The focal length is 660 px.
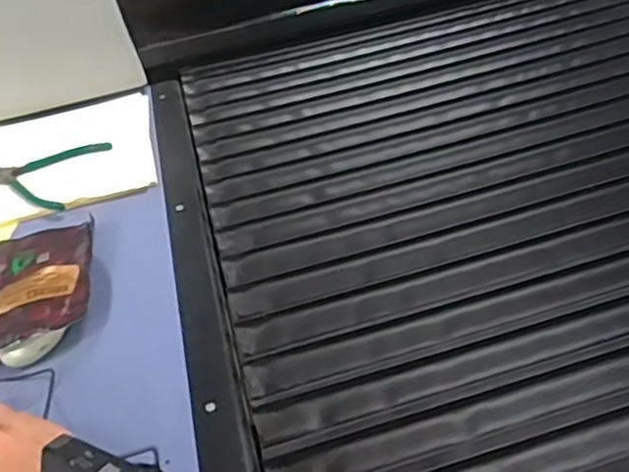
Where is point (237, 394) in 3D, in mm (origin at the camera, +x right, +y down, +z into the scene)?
(-63, 128, 539)

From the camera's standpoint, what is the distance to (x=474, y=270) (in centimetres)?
59.5

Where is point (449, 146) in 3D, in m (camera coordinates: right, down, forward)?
(0.156, -0.103, 0.755)

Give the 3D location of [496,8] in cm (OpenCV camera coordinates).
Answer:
(28.4, -35.5, 101.8)

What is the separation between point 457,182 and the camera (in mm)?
719

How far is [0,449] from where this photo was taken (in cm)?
44.7

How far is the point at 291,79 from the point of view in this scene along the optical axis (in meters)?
0.95

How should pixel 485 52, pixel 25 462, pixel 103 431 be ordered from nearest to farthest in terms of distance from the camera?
pixel 25 462, pixel 103 431, pixel 485 52

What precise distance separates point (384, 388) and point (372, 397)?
0.01 m

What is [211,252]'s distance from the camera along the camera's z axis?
680 millimetres

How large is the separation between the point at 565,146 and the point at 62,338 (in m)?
0.57

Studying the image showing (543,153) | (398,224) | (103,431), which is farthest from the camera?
(543,153)

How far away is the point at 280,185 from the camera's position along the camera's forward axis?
0.75m

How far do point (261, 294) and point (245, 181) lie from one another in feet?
0.59

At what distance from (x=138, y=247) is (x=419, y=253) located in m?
0.29

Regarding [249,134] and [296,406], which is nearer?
[296,406]

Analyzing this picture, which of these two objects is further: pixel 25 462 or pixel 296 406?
pixel 296 406

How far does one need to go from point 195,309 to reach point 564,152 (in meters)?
0.44

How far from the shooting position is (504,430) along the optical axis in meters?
0.48

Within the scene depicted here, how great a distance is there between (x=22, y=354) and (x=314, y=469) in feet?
1.03

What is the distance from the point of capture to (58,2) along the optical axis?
0.86 m

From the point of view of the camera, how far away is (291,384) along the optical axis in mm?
548

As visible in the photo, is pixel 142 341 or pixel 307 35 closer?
pixel 142 341
